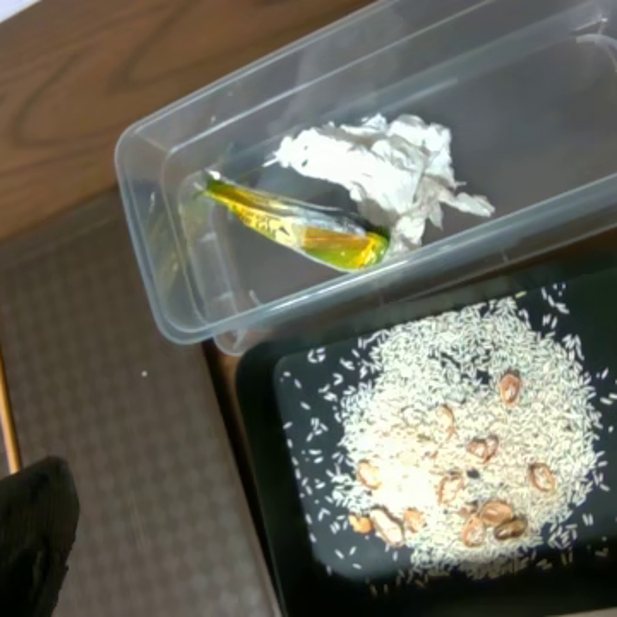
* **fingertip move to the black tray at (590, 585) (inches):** 6 right / 8 down / 6 forward
